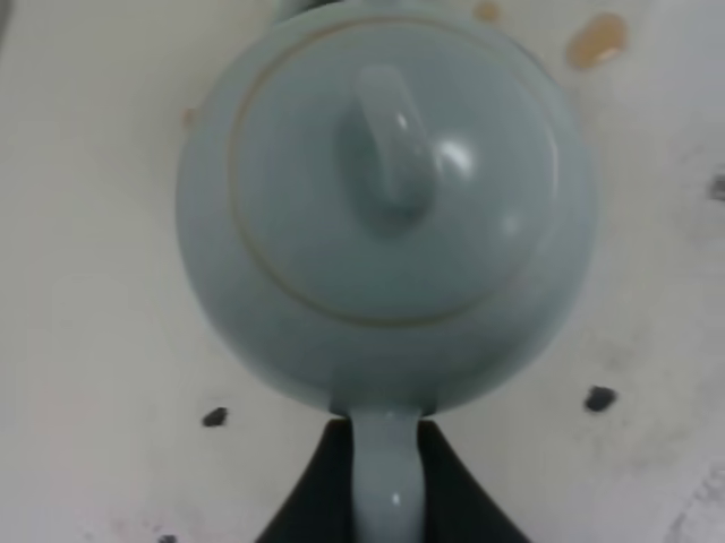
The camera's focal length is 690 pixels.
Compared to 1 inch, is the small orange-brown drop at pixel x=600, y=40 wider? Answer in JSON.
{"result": false}
